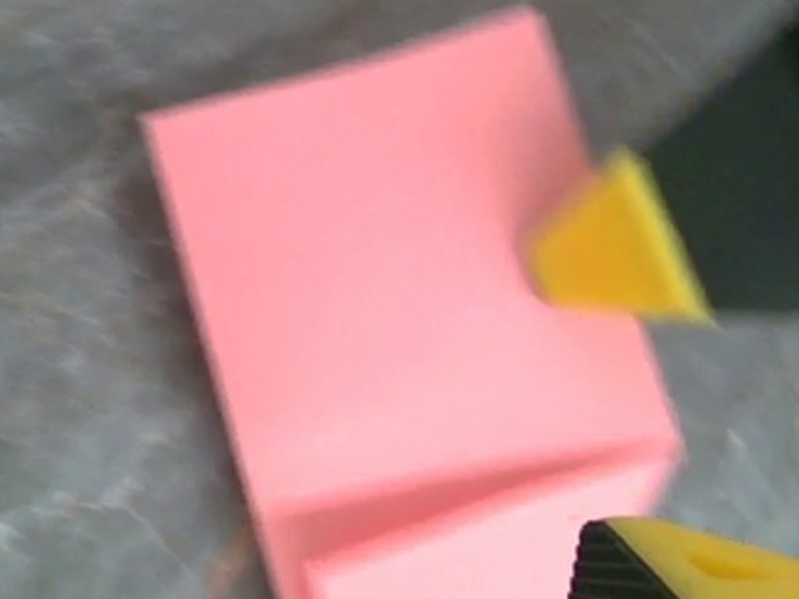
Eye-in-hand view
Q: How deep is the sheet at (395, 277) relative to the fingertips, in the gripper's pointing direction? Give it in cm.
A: about 12.2cm
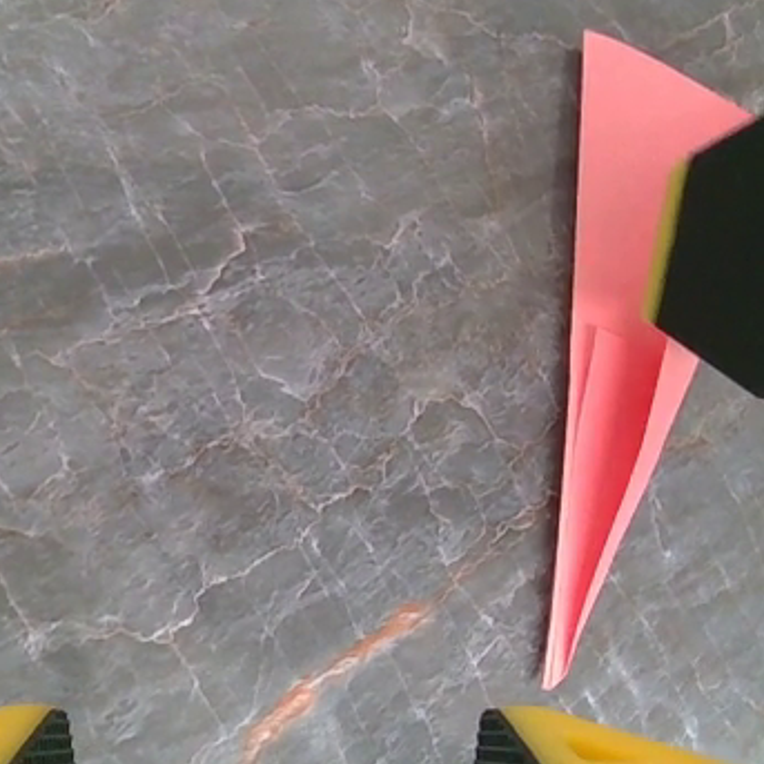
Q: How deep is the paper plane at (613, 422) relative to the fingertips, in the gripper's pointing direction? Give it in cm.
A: about 14.6cm
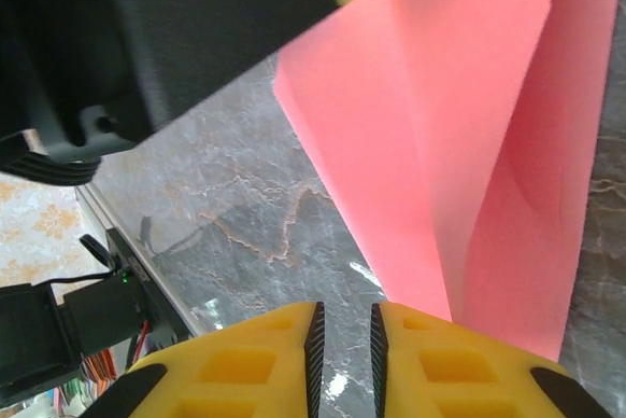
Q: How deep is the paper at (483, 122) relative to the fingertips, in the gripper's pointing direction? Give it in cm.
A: about 2.2cm
